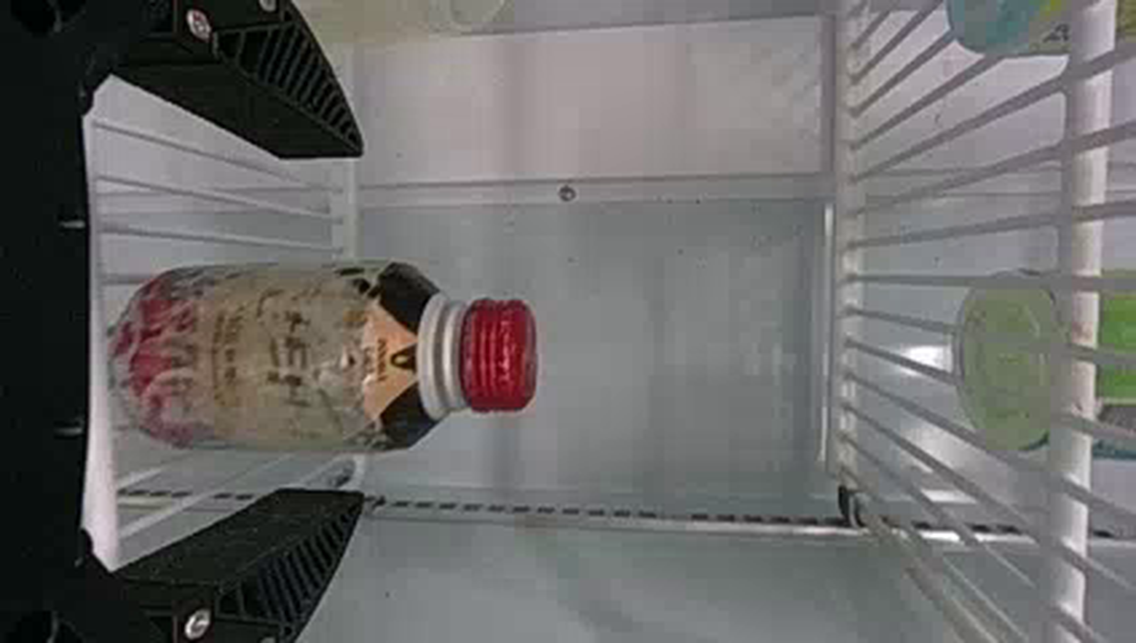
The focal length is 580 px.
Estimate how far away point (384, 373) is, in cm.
17.2
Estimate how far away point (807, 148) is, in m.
0.318
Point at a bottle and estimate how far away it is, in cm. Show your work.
Position in the image: (277, 357)
Edge pixels: (322, 266), (322, 448)
Size in pixels = 448 − 266 = 182 px
Physical size ≈ 5.7 cm
Depth = focal length × physical size ÷ size in pixels = 580 × 5.7 ÷ 182 = 18.2 cm
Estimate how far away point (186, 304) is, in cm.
18.0
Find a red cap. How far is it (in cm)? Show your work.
Position in the image: (499, 333)
Edge pixels: (499, 304), (499, 411)
Size in pixels = 411 − 304 = 107 px
Physical size ≈ 3.4 cm
Depth = focal length × physical size ÷ size in pixels = 580 × 3.4 ÷ 107 = 18.4 cm
